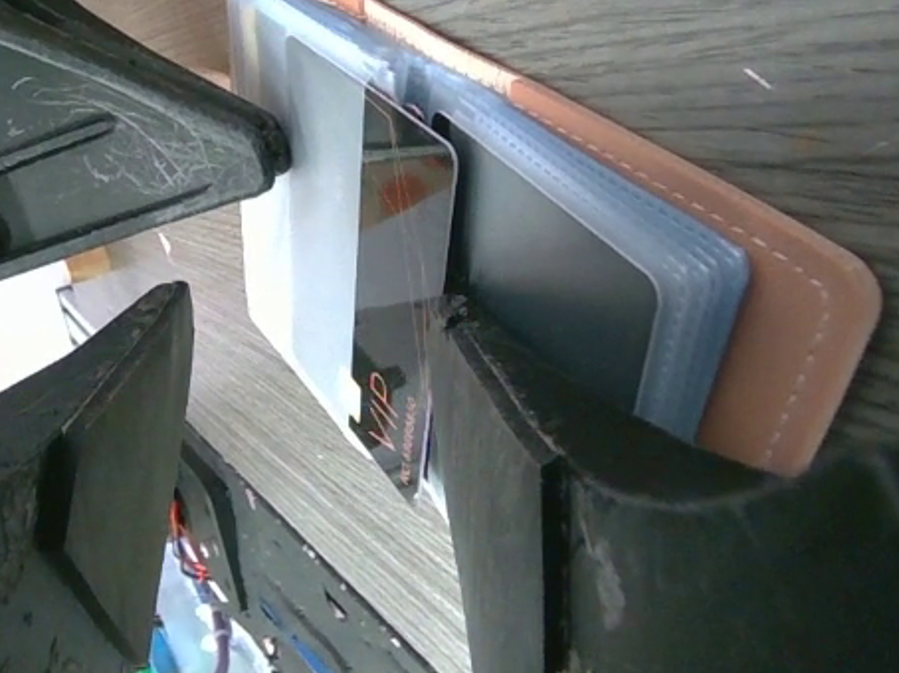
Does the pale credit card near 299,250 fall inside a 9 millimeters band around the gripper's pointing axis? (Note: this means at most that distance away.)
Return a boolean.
false
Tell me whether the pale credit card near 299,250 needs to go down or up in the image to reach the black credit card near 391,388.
down
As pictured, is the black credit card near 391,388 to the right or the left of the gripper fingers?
right
